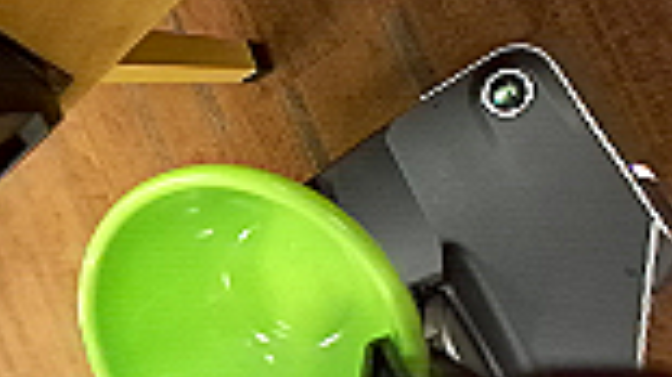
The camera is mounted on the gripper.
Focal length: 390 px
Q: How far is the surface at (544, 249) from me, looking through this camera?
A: Around 47.0 cm.
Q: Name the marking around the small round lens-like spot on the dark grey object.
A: a white ring
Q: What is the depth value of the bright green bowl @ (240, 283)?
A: It's about 17.1 cm away.
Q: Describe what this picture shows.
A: A bright green bowl is seen from above next to a dark grey object with white edges, over a brown wooden floor with a yellowish wooden piece of furniture in the corner.
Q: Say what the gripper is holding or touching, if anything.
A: The dark gripper at the bottom edge appears to be touching the rim of a green bowl.
